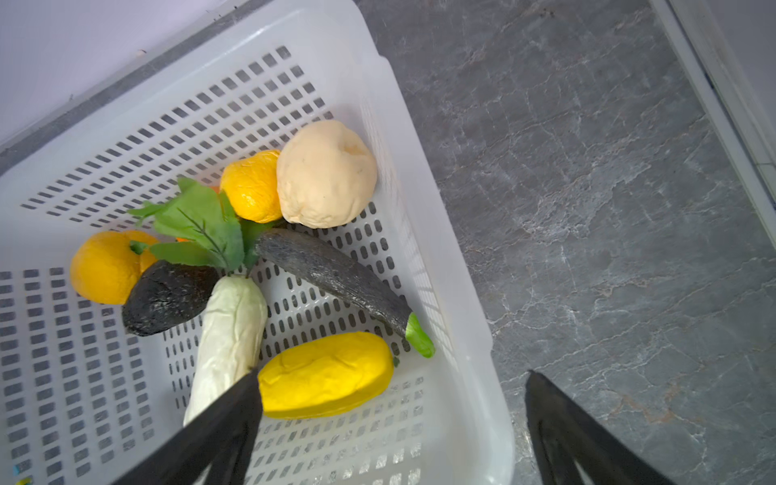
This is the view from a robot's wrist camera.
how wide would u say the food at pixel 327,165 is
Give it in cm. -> 7.0 centimeters.
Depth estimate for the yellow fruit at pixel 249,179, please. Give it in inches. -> 8.2 inches.
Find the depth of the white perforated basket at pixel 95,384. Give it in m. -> 0.242 meters.
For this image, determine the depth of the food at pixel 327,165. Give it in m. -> 0.182 meters.
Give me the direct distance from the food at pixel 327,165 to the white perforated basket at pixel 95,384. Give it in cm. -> 28.4 centimeters.
